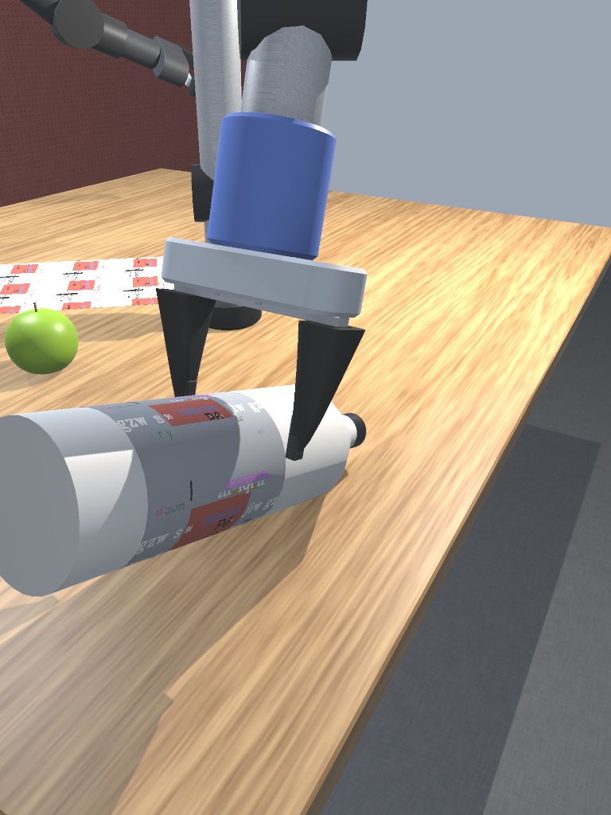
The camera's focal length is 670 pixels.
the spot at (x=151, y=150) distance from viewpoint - 480.3 cm
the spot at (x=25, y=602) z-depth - 43.8 cm
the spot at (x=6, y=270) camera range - 101.3 cm
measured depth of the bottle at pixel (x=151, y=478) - 33.2 cm
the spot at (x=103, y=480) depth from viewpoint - 30.9 cm
